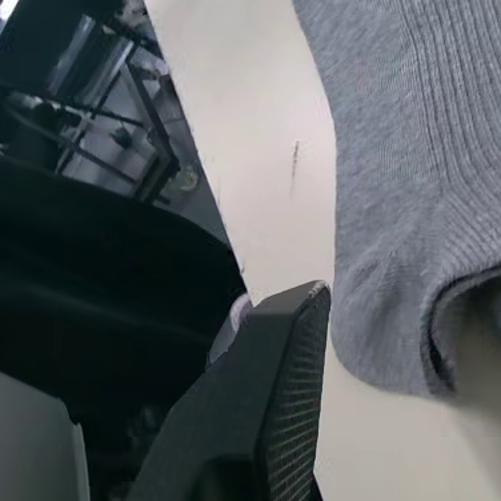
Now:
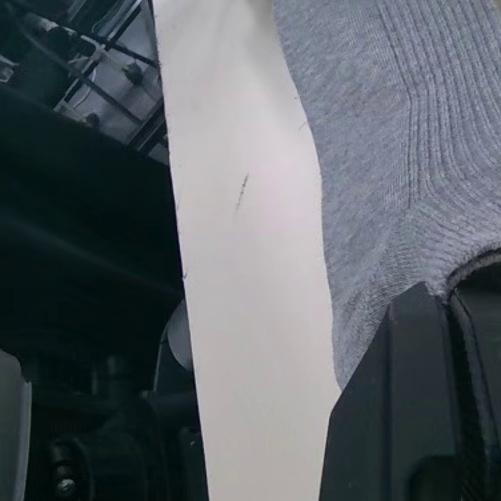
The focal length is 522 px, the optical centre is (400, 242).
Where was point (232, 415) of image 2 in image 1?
[331, 405]
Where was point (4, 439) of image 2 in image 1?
[61, 487]
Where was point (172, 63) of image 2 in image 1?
[181, 67]
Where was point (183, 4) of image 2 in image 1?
[182, 10]
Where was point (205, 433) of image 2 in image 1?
hidden
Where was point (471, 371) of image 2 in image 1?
on the gripper
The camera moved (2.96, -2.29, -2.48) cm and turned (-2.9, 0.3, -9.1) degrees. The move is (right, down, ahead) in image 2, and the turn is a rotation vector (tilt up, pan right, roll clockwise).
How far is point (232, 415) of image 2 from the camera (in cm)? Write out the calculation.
Match in image 1: (331, 405)
Lens distortion: small
With the camera's turn undone = (331, 405) rotated by (2.9, -0.3, 9.1) degrees = (307, 364)
Disparity in x = 307 − 232 = 75 px
Pixels from centre = 307 − 400 = -93 px
Depth = (focal length × move right − pixels from centre × move ahead) ÷ disparity = (522 × 2.96 − (-93) × (-2.48)) ÷ 75 = (1545.12 − 230.64) ÷ 75 = 1314.48 ÷ 75 = 17.5 cm
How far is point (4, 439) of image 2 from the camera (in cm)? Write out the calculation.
Match in image 1: (61, 487)
Lens distortion: too large to triangulate
Estimated depth ≈ 21.2 cm
